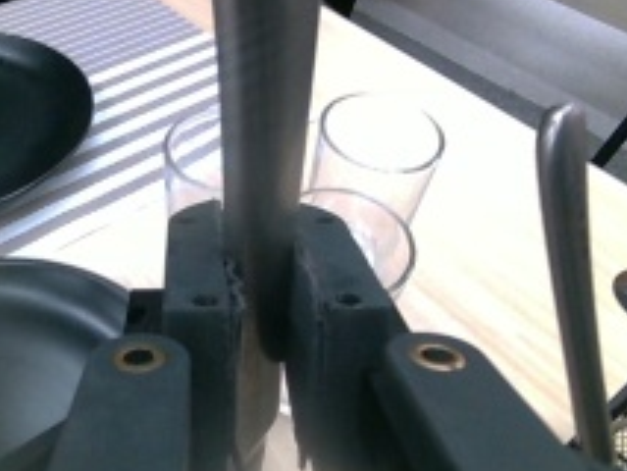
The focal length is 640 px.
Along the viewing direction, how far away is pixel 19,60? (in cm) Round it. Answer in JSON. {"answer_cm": 48}
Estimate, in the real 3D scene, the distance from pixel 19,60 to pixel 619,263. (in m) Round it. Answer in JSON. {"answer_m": 0.45}
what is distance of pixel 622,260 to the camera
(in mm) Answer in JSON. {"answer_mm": 453}
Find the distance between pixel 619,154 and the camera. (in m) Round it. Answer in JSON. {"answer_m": 1.68}
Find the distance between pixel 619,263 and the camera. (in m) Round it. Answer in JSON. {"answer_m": 0.45}
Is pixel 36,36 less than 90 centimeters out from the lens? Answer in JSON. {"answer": true}
